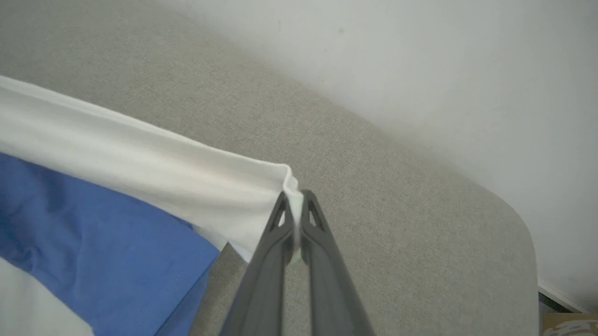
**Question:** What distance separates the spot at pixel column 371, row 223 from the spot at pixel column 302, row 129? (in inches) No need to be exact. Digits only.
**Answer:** 6

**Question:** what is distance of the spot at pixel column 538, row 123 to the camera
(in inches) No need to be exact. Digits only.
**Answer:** 14

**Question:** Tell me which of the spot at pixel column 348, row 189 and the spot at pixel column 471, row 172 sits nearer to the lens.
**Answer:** spot at pixel column 348, row 189

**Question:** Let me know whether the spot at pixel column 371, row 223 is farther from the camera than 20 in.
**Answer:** Nope.

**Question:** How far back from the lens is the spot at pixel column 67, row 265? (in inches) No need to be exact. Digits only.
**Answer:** 7

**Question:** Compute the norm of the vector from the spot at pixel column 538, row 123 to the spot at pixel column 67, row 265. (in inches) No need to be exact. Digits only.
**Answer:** 24

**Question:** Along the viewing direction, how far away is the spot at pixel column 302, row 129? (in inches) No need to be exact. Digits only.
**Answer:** 13

